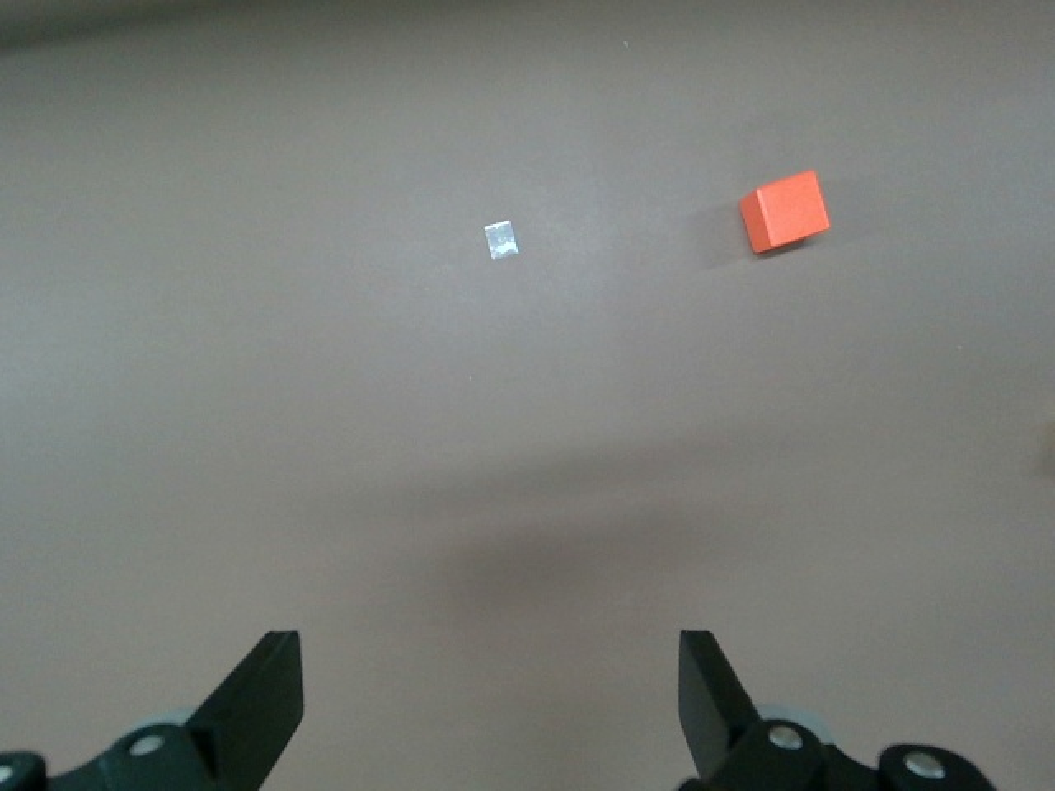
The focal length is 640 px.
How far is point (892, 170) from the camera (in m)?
0.55
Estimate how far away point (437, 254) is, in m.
0.57
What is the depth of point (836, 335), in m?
0.57
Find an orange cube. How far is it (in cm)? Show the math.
Pixel: (785, 213)
Edge pixels: (774, 181), (794, 241)
Apparent span = √((794 - 774)² + (241 - 181)²) = 63 px
Physical span ≈ 5.1 cm
Depth = focal length × physical span / apparent span = 640 × 5.1 / 63 = 51.8 cm
